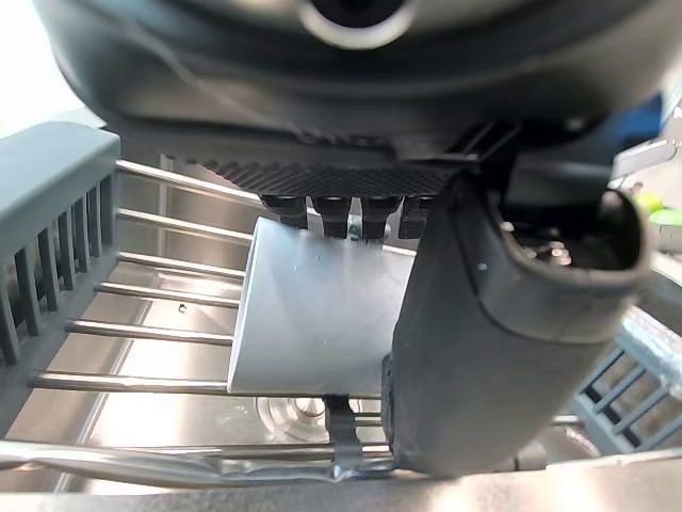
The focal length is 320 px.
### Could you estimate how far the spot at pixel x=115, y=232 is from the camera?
18.2 cm

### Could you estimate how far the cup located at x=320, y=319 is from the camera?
11.2 cm

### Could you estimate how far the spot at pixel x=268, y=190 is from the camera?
8.3 cm

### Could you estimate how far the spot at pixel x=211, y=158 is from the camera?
6.0 cm

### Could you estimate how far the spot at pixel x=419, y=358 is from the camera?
7.4 cm

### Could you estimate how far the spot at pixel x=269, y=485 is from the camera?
9.6 cm

